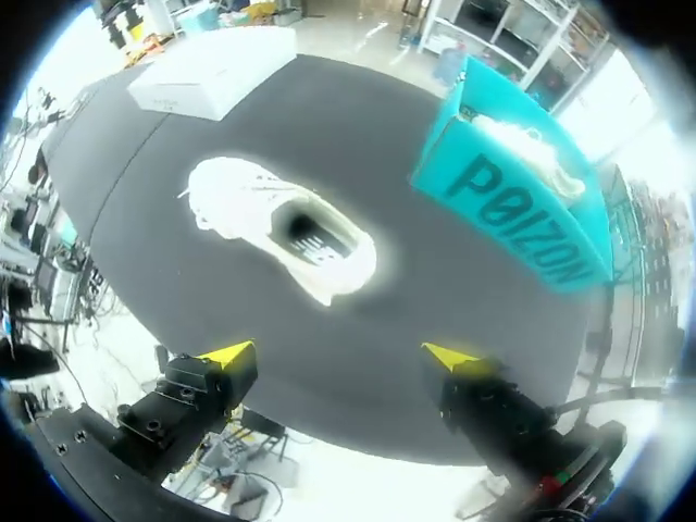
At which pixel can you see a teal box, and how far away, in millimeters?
(511,218), 263 millimeters

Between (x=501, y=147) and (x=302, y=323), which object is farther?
(x=302, y=323)

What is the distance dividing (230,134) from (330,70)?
0.934 feet

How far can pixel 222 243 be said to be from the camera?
29.8 centimetres

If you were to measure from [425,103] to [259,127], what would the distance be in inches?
13.94

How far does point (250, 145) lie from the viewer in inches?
13.15

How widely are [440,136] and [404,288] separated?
0.205 meters

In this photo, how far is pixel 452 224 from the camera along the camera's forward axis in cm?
33.0

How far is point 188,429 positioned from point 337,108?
47.4 cm

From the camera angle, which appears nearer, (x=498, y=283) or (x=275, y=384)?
(x=275, y=384)

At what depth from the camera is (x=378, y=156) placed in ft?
1.133

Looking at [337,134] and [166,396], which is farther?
[337,134]

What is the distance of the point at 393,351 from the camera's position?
0.286 m

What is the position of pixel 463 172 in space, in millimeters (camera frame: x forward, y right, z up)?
(252, 161, 120)

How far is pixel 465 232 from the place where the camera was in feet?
1.083

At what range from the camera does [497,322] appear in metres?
0.304

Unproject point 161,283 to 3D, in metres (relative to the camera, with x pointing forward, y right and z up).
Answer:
(0.278, -0.279, -0.030)

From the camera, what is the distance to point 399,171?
34.2cm
